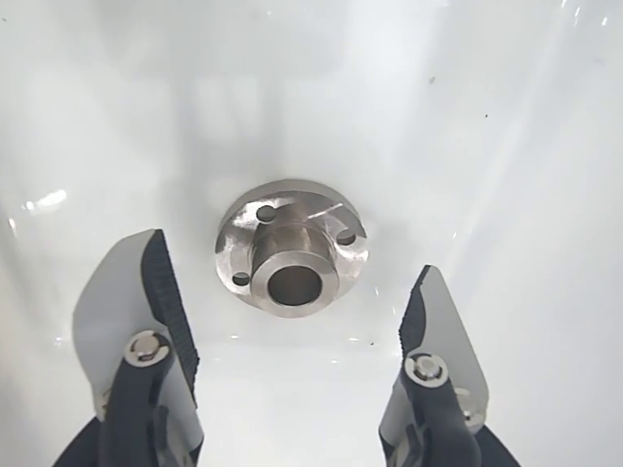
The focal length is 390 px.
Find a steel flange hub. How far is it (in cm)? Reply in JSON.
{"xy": [291, 251], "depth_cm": 12.5}
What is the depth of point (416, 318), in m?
0.113
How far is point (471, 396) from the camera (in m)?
0.089
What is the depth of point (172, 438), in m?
0.082
